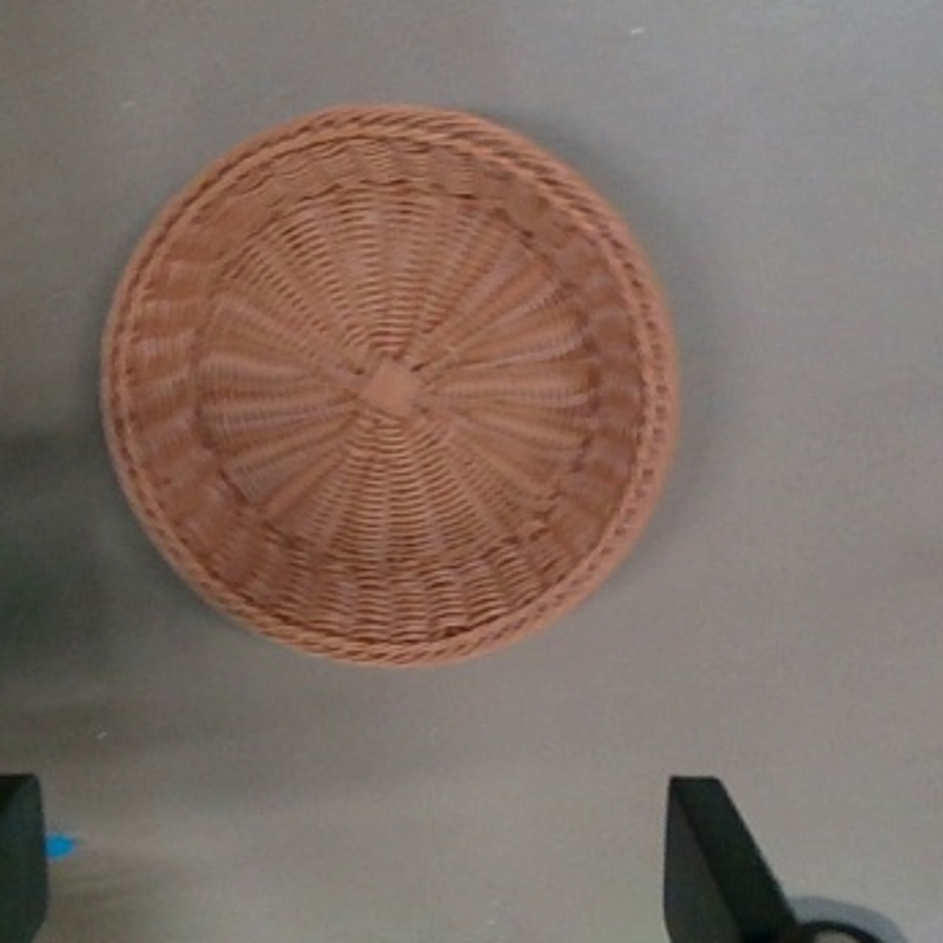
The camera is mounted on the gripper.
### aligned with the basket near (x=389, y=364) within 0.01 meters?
No.

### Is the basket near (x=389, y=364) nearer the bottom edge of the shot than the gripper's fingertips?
No.

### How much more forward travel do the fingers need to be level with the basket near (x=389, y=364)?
Approx. 422 millimeters.

